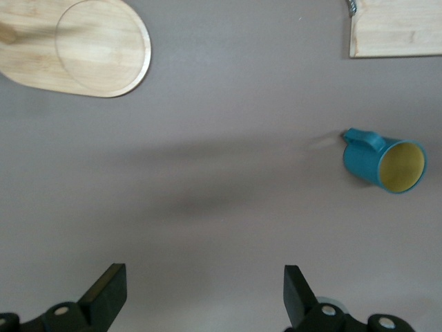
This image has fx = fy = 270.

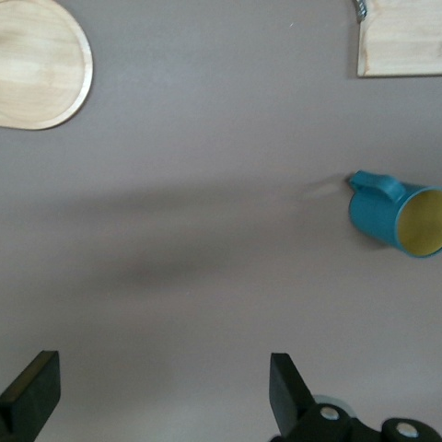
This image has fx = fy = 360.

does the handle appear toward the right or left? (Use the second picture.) right
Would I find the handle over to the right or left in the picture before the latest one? right
